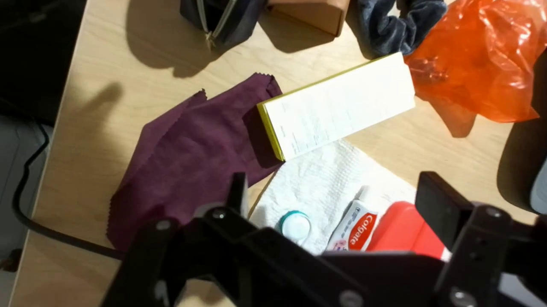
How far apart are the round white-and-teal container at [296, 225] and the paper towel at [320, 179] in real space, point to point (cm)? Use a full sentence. The round white-and-teal container at [296, 225] and the paper towel at [320, 179] sit about 5.0 cm from each other.
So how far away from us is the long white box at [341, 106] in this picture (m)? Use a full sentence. The distance between the lens and the long white box at [341, 106] is 0.266 m.
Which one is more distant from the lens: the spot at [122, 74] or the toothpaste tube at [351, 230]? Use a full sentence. From the camera's viewpoint, the farther of the spot at [122, 74] and the toothpaste tube at [351, 230] is the toothpaste tube at [351, 230].
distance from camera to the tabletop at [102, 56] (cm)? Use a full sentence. Seen from the camera, the tabletop at [102, 56] lies at a depth of 25.3 cm.
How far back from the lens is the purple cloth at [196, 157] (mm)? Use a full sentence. Looking through the camera, the purple cloth at [196, 157] is about 277 mm away.
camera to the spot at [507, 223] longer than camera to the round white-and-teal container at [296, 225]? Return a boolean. False
